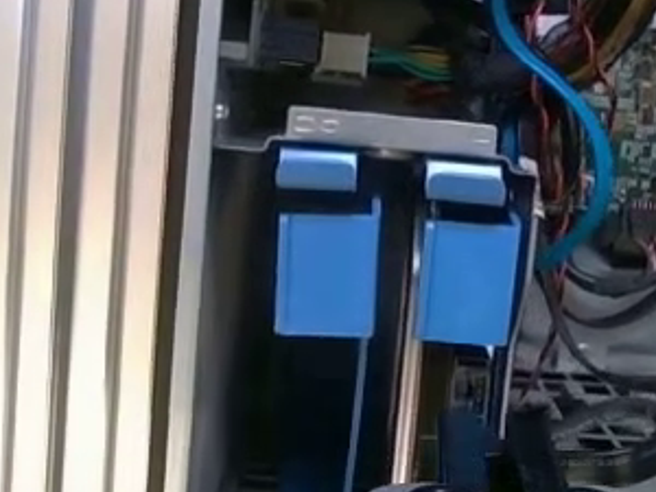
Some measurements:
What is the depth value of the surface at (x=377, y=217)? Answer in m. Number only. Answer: 0.184
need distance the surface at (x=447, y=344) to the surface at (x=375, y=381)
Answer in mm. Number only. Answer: 32
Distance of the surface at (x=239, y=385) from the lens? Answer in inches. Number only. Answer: 10.7
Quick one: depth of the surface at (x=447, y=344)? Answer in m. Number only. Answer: 0.191
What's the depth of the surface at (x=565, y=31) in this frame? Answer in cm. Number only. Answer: 25.6
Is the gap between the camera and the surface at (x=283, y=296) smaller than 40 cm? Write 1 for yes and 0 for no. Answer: 1
